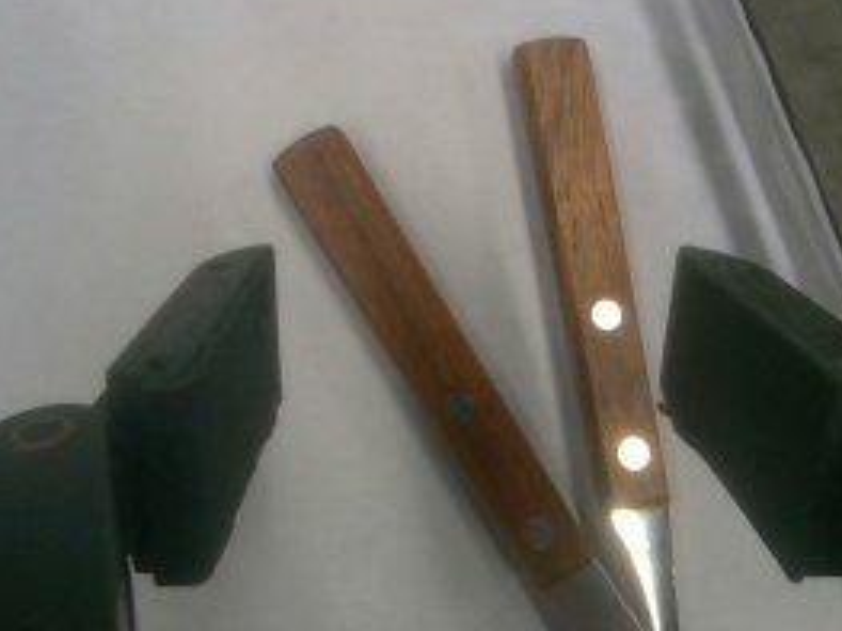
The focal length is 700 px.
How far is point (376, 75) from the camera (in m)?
0.16
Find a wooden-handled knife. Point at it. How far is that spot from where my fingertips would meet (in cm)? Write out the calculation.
Where the fingertips would meet: at (463, 287), depth ≈ 11.2 cm
Wooden-handled knife: at (552, 68), depth ≈ 14.8 cm
Ahead = object depth − fingertip depth = 14.8 − 11.2 = 3.6 cm
Right of the fingertips ≈ 2.2 cm
Down from the fingertips ≈ -4.4 cm
Distance = √(ahead² + right² + down²) = √(3.6² + 2.2² + (-4.4)²) = 6.1 cm
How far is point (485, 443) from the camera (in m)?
0.13
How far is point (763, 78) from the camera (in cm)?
16.2
